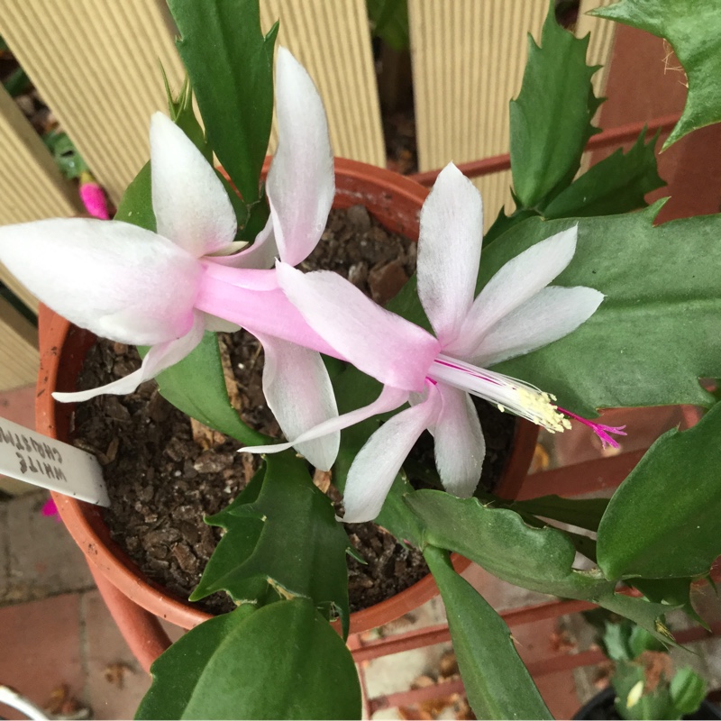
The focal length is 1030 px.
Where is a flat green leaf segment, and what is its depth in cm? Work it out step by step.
Pixel: (524, 553)
Opposite edges: (405, 497), (666, 631)
Apparent span = sqrt((666 - 405)^2 + (631 - 497)^2) = 293 px
True span: about 5.8 cm
Depth = focal length * true span / apparent span = 1030 * 5.8 / 293 = 20.4 cm
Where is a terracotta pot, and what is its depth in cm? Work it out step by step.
Pixel: (89, 520)
Opposite edges: (96, 578), (424, 188)
Apparent span = sqrt((424 - 96)^2 + (578 - 188)^2) = 510 px
True span: about 13.9 cm
Depth = focal length * true span / apparent span = 1030 * 13.9 / 510 = 28.1 cm
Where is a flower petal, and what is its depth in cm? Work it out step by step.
Pixel: (298, 163)
Opposite edges: (284, 48), (300, 260)
Apparent span = sqrt((300 - 284)^2 + (260 - 48)^2) = 213 px
True span: about 4.2 cm
Depth = focal length * true span / apparent span = 1030 * 4.2 / 213 = 20.3 cm
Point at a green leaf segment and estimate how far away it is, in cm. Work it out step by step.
Pixel: (270, 547)
Opposite edges: (260, 471), (344, 634)
Apparent span = sqrt((344 - 260)^2 + (634 - 471)^2) = 183 px
True span: about 4.1 cm
Depth = focal length * true span / apparent span = 1030 * 4.1 / 183 = 23.1 cm
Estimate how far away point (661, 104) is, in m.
0.35
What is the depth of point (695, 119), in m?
0.19
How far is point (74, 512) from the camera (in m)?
0.27
